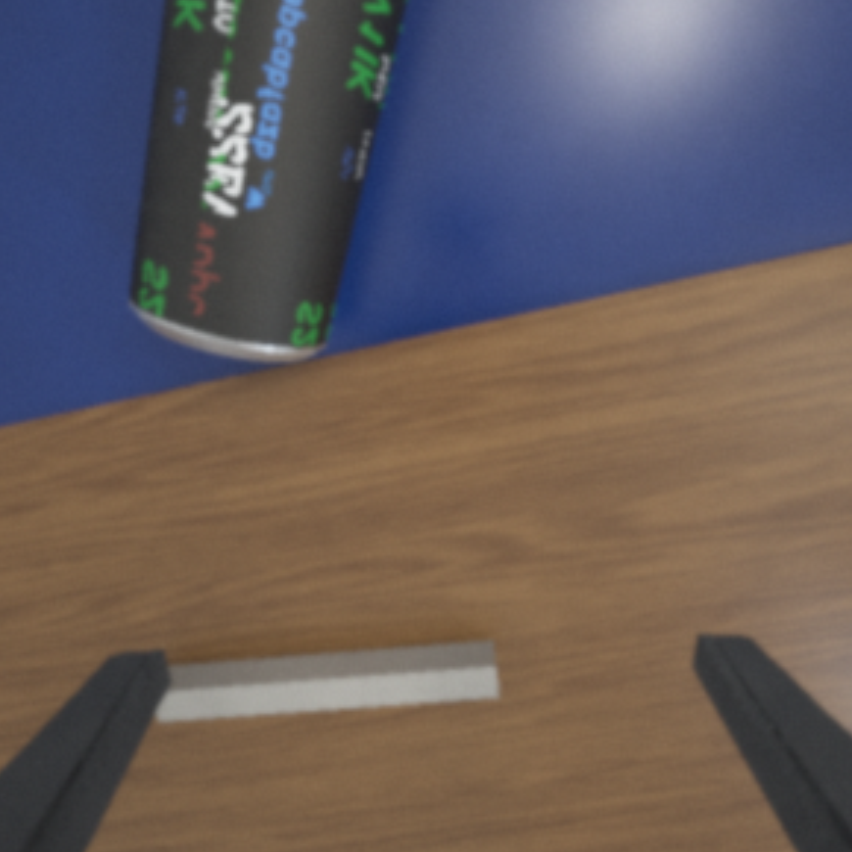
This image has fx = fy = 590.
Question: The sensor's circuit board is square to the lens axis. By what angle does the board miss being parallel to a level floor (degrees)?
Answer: 18

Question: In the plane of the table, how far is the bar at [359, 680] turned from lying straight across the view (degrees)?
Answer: 7

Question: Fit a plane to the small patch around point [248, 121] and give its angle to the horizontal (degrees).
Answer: 9

